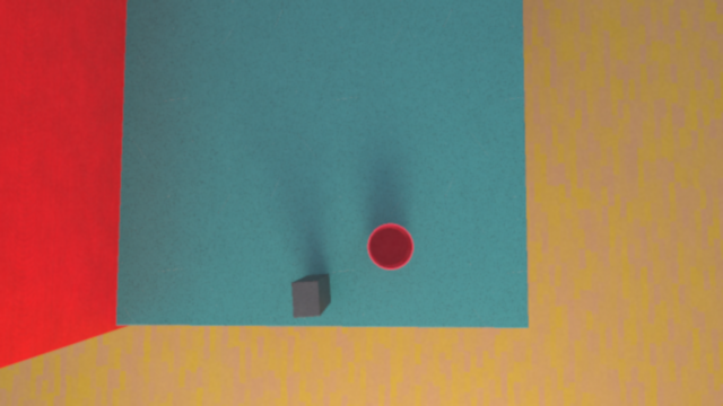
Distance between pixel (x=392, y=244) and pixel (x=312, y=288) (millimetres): 274
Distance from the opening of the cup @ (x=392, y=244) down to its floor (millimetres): 112
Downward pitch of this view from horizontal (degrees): 86
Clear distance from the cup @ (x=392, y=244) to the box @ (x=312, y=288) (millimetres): 94
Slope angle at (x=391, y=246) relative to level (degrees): 0
